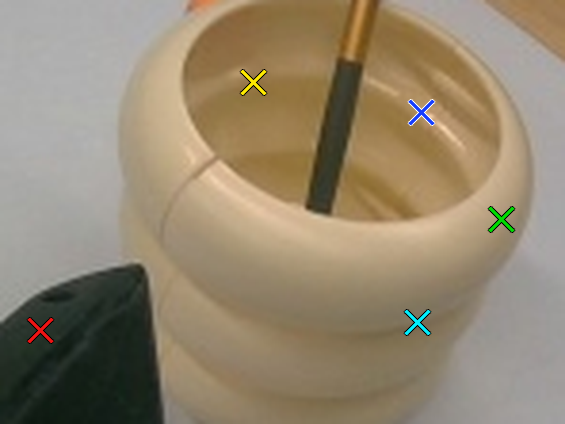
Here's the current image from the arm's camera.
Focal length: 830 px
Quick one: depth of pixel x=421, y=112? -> 0.249 metres
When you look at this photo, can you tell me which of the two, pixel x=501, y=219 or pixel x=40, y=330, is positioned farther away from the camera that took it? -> pixel x=501, y=219
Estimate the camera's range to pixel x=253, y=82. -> 0.248 metres
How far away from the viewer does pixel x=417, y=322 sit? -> 0.193 metres
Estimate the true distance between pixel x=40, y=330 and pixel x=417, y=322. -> 0.124 metres
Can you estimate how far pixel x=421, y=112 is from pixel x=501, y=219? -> 0.066 metres
